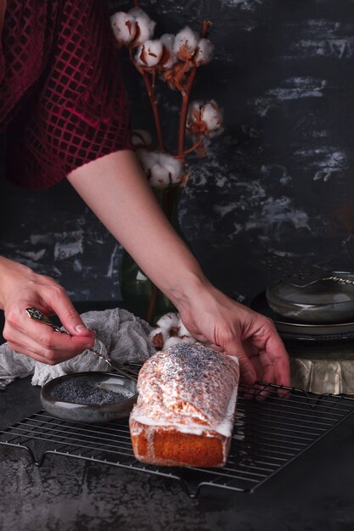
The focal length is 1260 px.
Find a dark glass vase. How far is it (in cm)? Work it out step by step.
Pixel: (138, 281)
Edge pixels: (137, 315), (171, 186)
Size in the image = √((171 − 137)² + (315 − 186)²) = 133 px
Real size ≈ 19.8 cm
Depth = focal length × real size / size in the image = 1260 × 19.8 / 133 = 187.6 cm
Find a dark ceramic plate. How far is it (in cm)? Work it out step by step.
Pixel: (89, 397)
Edge pixels: (41, 398), (137, 395)
Size in the image = √((137 − 41)² + (398 − 395)²) = 96 px
Real size ≈ 11.1 cm
Depth = focal length × real size / size in the image = 1260 × 11.1 / 96 = 145.7 cm
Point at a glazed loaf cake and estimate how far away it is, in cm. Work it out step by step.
Pixel: (185, 407)
Edge pixels: (167, 465), (204, 345)
Size in the image = √((204 − 167)² + (465 − 345)²) = 126 px
Real size ≈ 13.2 cm
Depth = focal length × real size / size in the image = 1260 × 13.2 / 126 = 132.0 cm
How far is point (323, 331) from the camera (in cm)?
155.8
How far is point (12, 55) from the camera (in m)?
1.671
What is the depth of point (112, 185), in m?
1.650
